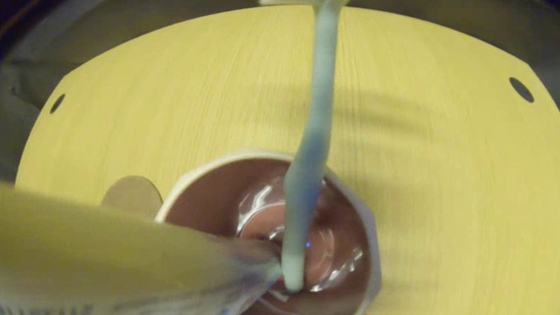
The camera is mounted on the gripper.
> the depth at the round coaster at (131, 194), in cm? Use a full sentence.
The range from the camera to the round coaster at (131, 194) is 17.8 centimetres.
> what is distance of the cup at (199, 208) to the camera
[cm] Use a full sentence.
Along the camera's viewing axis, the cup at (199, 208) is 8.4 centimetres out.
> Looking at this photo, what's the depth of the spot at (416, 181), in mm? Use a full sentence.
The spot at (416, 181) is at a depth of 155 millimetres.
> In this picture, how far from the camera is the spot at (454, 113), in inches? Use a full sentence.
The depth of the spot at (454, 113) is 6.9 inches.
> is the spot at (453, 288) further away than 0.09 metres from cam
yes
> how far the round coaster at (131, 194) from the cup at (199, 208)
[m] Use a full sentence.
Between the round coaster at (131, 194) and the cup at (199, 208), the distance is 0.141 metres.
